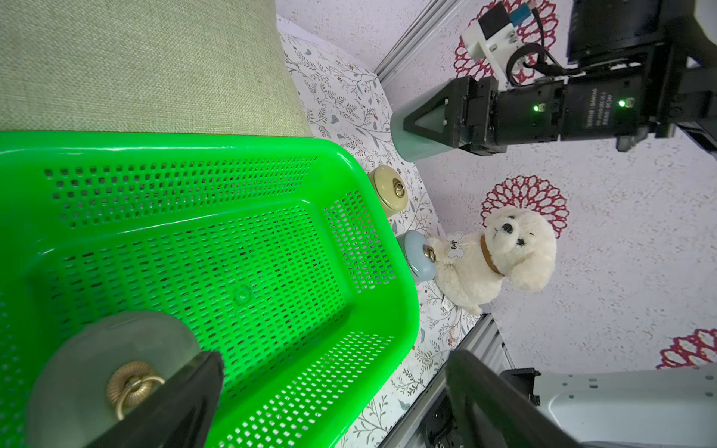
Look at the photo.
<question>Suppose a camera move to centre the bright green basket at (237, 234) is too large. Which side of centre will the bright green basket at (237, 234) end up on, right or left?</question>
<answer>Right</answer>
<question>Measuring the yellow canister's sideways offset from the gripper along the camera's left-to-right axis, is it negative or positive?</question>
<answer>Positive</answer>
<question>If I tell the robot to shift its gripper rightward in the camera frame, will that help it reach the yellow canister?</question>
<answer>Yes</answer>
